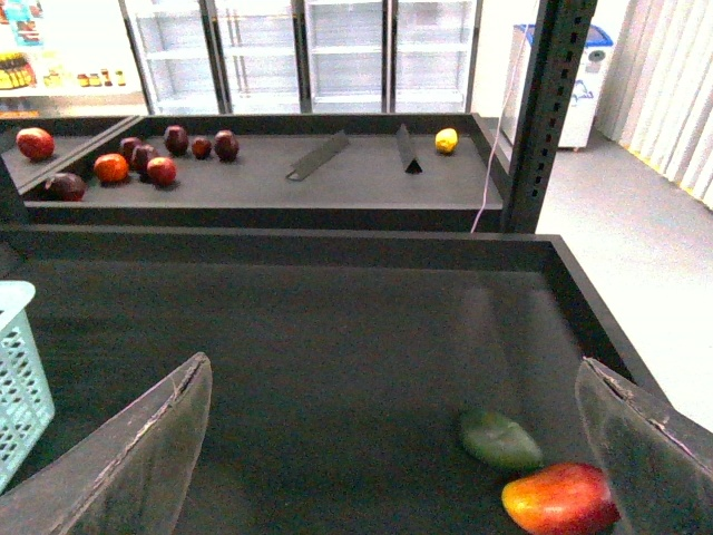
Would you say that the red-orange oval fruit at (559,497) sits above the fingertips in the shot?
no

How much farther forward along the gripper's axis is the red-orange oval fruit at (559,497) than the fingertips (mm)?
187

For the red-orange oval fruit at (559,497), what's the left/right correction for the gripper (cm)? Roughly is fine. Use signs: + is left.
-19

